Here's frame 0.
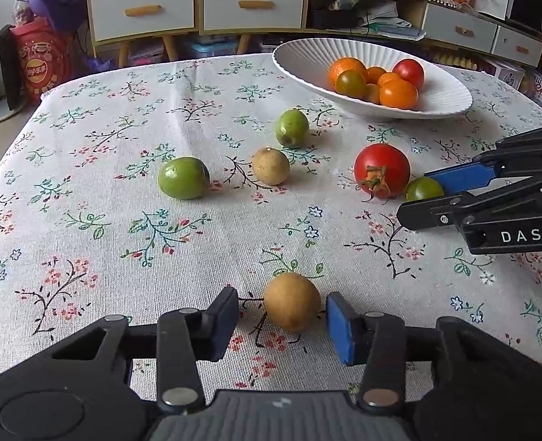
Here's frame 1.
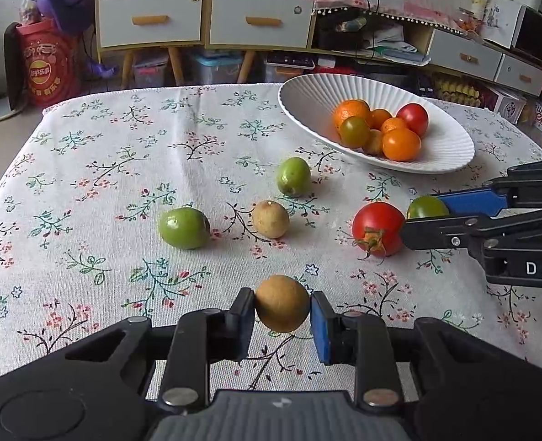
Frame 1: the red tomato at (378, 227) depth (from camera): 0.215 meters
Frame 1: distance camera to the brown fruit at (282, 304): 0.138 meters
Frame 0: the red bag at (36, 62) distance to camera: 0.935 meters
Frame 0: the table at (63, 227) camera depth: 0.192 meters
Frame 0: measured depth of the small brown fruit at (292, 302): 0.144 meters
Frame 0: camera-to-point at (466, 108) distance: 0.257 meters
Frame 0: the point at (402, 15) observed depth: 1.208 meters
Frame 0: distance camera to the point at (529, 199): 0.122 meters
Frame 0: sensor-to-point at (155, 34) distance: 1.003 meters
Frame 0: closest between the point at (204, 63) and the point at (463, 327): The point at (463, 327)
